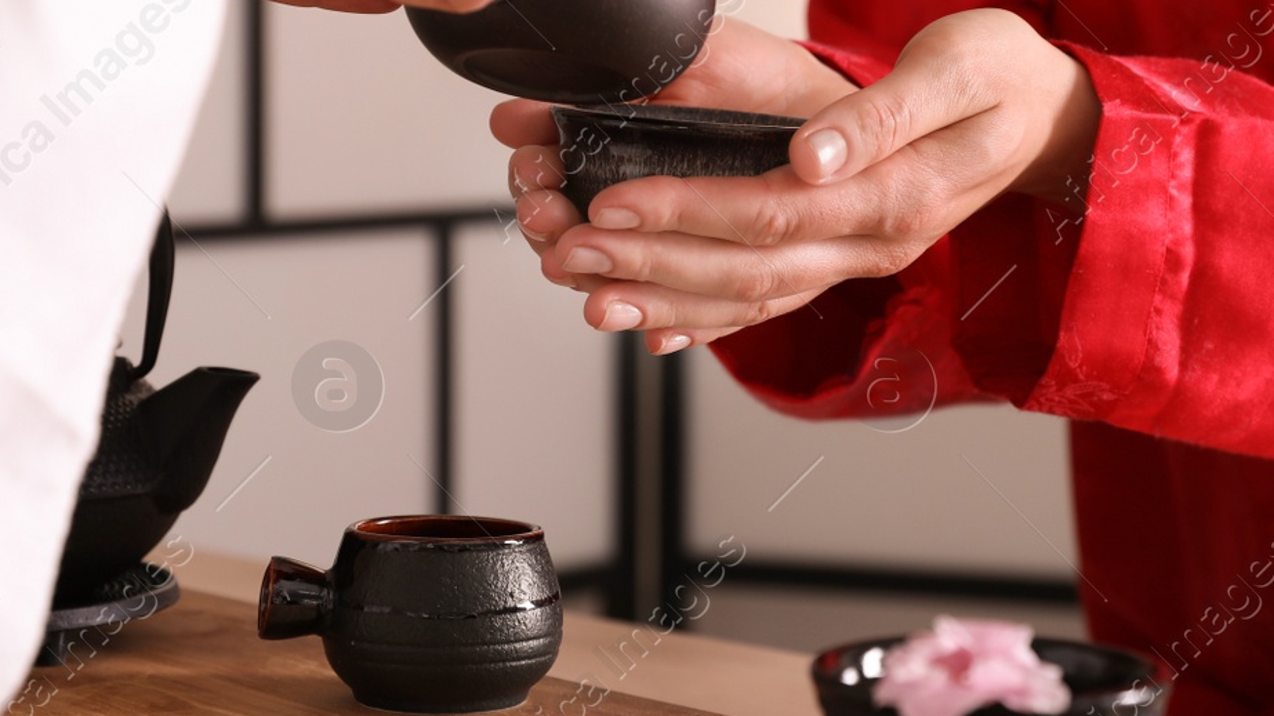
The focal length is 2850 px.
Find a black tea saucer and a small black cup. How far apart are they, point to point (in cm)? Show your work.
Black tea saucer: pixel (106, 610), depth ~ 105.3 cm
Small black cup: pixel (427, 611), depth ~ 98.4 cm
Offset in the image plane ~ 12.3 cm
Depth offset = 105.3 - 98.4 = 6.9 cm
Straight-line distance = sqrt(offset in the image plane**2 + depth offset**2) = sqrt(12.3**2 + 6.9**2) = 14.1 cm
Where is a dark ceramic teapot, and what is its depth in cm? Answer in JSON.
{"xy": [149, 449], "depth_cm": 108.7}
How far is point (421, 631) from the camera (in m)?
0.980
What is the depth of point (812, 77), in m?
1.158
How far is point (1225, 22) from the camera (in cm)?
119.6
